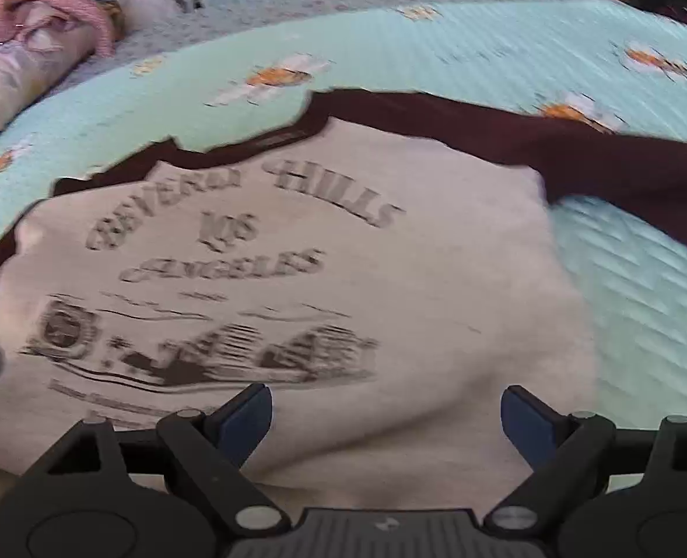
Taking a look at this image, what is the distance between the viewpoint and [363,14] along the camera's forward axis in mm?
768

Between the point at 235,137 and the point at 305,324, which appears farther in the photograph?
the point at 235,137

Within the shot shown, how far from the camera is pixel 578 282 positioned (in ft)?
0.733

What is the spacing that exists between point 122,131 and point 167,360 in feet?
1.543

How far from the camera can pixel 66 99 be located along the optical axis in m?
0.797

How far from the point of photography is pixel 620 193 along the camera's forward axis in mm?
246

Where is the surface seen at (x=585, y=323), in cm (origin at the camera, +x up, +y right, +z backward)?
(-1.9, 10.4, -16.7)

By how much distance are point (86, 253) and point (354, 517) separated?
1.025ft

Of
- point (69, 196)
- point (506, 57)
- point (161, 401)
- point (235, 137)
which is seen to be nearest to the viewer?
point (161, 401)

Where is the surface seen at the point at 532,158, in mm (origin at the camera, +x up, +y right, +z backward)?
(80, 122, -259)

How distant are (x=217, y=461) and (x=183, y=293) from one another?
0.660 feet

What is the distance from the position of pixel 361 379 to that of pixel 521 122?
254mm

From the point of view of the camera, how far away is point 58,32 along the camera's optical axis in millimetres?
961

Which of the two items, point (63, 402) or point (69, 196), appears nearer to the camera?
point (63, 402)

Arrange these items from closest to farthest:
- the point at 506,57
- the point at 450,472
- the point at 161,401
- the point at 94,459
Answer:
the point at 94,459 < the point at 450,472 < the point at 161,401 < the point at 506,57

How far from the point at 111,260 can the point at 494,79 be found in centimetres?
43.2

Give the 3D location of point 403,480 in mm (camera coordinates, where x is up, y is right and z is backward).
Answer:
(-76, 22, -152)

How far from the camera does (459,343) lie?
0.609ft

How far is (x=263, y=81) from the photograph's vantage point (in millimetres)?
541

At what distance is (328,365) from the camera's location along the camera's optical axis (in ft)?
0.621

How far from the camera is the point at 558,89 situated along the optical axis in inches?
16.15

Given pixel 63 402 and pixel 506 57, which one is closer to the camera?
pixel 63 402

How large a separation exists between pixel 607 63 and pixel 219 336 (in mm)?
592
